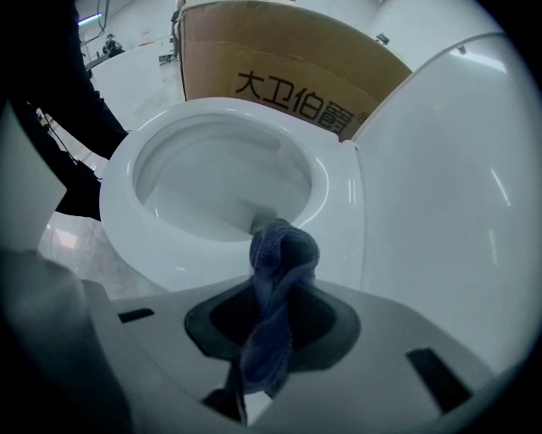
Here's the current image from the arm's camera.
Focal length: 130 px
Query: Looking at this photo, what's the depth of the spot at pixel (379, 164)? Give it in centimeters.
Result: 16.2 centimeters
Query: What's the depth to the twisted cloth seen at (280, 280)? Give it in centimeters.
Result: 9.2 centimeters
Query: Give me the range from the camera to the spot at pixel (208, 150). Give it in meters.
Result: 0.273 meters
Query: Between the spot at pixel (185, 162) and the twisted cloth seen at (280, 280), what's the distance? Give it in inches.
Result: 12.3 inches
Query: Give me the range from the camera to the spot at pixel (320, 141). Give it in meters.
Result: 0.226 meters
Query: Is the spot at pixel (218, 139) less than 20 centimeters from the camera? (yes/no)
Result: no
